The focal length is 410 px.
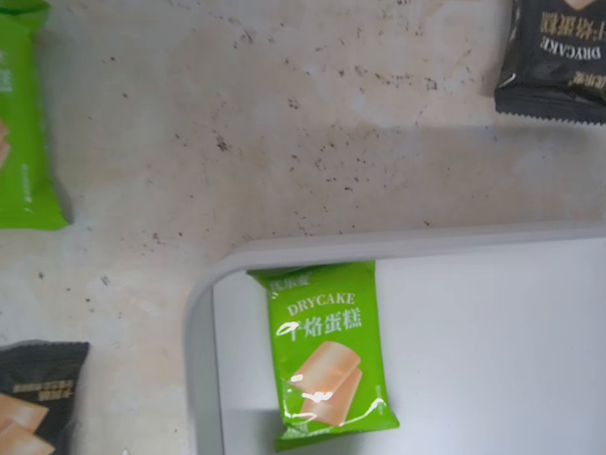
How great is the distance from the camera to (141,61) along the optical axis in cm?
16.3

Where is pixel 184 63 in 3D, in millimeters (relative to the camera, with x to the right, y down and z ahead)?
(-46, -60, 164)

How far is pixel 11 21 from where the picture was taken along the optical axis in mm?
149

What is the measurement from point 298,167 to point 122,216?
72 mm

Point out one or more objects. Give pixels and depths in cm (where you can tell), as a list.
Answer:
- storage box [461, 237]
- green packet [328, 352]: 15.0 cm
- black packet [5, 447]: 16.1 cm

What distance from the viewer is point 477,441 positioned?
18.3 centimetres

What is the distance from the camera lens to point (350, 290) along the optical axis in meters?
0.15

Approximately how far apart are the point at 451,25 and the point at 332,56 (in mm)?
53

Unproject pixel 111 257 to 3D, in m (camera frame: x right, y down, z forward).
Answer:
(-0.076, 0.011, 0.169)

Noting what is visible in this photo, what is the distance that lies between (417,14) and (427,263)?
0.10 metres

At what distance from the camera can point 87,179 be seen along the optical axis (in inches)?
6.53

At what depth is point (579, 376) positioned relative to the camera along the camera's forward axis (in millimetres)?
188

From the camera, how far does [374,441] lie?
0.18 m

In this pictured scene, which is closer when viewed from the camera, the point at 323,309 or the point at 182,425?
the point at 323,309

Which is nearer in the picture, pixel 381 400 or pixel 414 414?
pixel 381 400

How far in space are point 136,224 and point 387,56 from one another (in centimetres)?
12.1

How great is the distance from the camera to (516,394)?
18.4 cm
